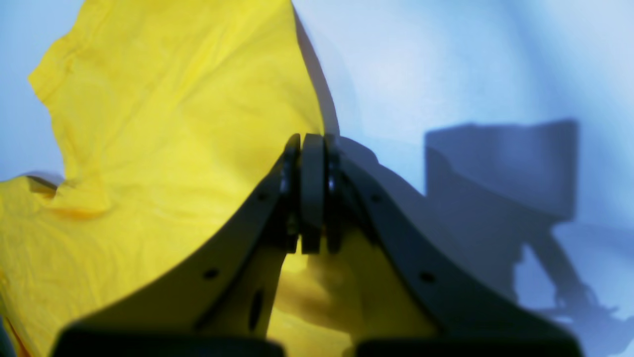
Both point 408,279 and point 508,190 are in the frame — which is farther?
point 508,190

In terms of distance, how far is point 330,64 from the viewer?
0.417 ft

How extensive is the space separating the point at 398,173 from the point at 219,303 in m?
0.094

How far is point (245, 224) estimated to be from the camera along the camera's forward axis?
0.240 ft

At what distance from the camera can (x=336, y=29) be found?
4.85 inches

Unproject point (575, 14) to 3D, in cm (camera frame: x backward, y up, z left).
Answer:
(-9.2, 5.7, -8.9)

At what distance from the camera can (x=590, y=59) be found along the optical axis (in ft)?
0.302

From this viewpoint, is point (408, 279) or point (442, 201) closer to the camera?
point (408, 279)

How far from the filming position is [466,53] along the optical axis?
4.16 inches

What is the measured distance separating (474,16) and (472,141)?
0.155 feet

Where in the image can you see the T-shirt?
(163,149)

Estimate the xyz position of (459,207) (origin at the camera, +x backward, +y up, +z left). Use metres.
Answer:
(-0.116, -0.012, -0.061)

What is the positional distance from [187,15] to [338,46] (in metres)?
0.087

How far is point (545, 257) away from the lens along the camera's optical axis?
0.108m

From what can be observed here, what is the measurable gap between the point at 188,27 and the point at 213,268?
13.9cm

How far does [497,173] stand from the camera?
0.358 feet

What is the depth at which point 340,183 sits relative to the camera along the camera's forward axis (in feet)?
0.300

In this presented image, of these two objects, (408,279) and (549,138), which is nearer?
(408,279)
